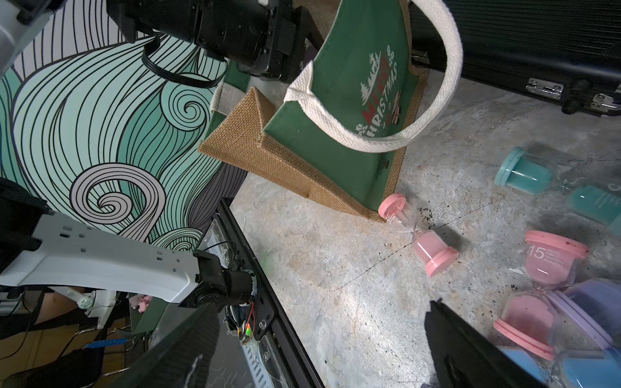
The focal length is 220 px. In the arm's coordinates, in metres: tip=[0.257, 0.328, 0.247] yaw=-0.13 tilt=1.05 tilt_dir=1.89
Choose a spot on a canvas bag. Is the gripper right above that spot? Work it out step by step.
Canvas bag: at (335, 101)
Where the gripper would land: (435, 305)
Gap right in the image ~ -0.013 m
Gap up in the image ~ 0.161 m
Image right, in the arm's axes = (cos(yaw), sin(yaw)) = (cos(-0.13), sin(-0.13)) = (0.992, -0.130)
Image up, in the arm's axes = (-sin(yaw), cos(yaw)) = (0.130, 0.992)
Move = gap right * image right + gap up * image up = -0.013 * (0.992, -0.130) + 0.161 * (0.130, 0.992) = (0.008, 0.161) m
Target = tip + move = (0.257, 0.328) + (0.008, 0.161) = (0.265, 0.489) m
Distance to move = sqrt(0.008**2 + 0.161**2) = 0.161 m
Lined up (within 0.02 m)? 0.161 >= 0.02, so no
